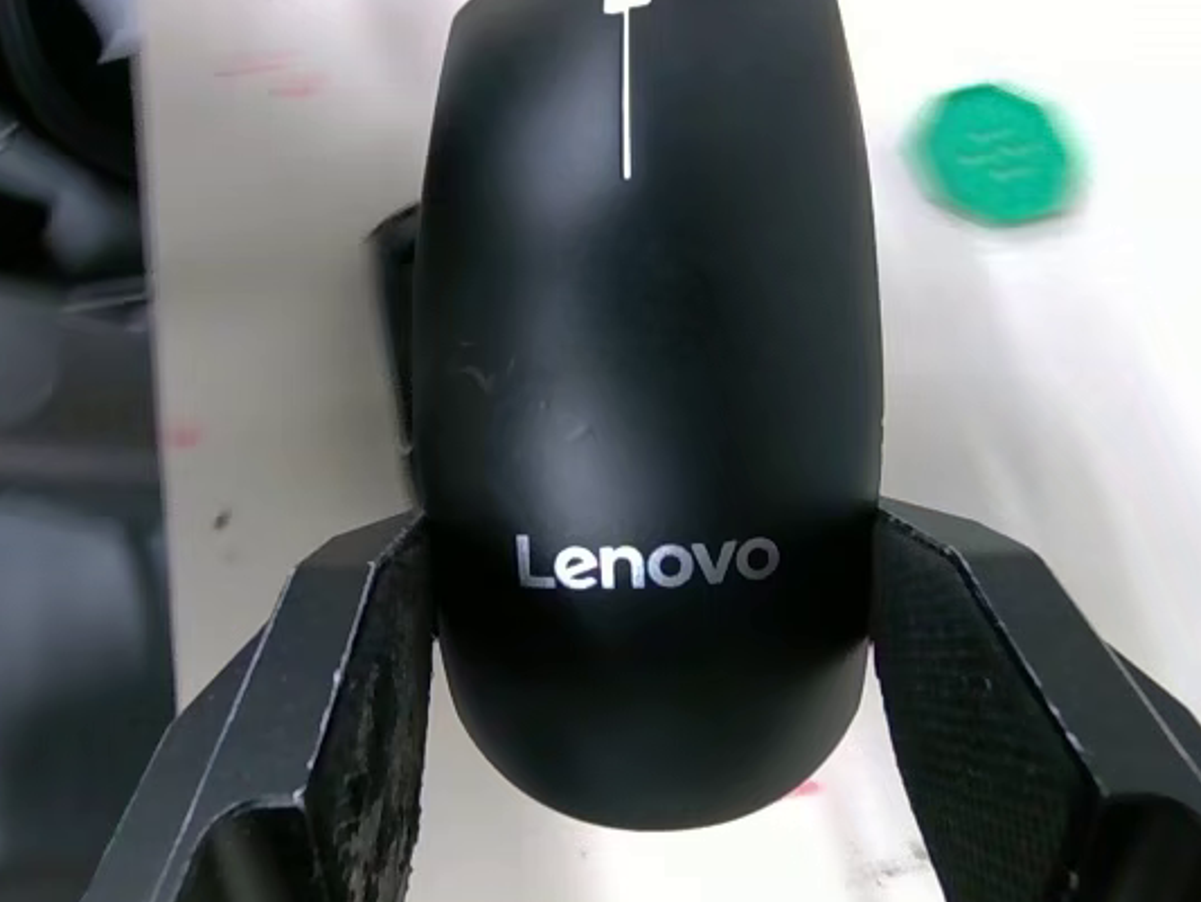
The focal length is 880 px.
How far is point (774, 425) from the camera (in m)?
0.088
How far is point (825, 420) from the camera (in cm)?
9.1
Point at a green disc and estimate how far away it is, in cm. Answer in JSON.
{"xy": [994, 154], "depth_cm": 23.9}
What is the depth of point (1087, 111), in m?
0.246
